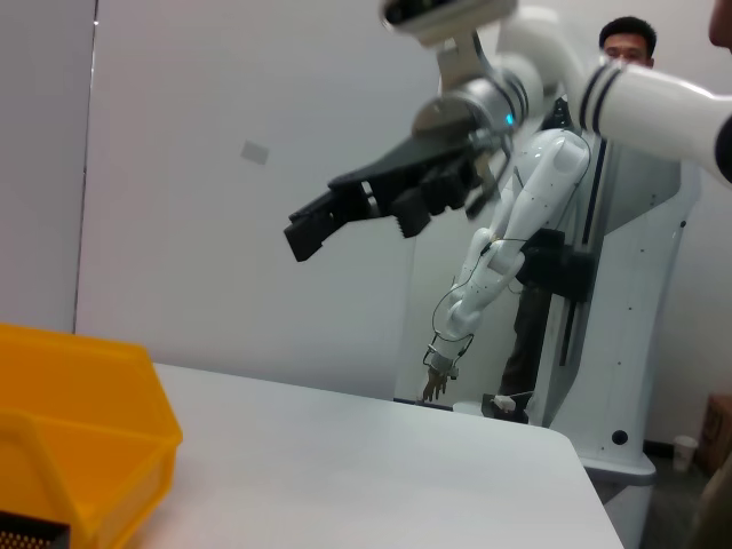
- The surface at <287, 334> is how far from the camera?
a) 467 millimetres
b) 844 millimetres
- b
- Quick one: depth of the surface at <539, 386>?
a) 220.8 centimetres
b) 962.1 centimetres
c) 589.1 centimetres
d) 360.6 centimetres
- a
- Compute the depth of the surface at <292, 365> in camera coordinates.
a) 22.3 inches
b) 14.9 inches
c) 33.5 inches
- c
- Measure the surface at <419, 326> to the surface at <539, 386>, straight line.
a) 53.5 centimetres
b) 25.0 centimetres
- a
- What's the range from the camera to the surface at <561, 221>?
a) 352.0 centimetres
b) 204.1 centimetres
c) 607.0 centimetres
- b
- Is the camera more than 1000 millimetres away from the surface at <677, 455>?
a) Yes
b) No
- a
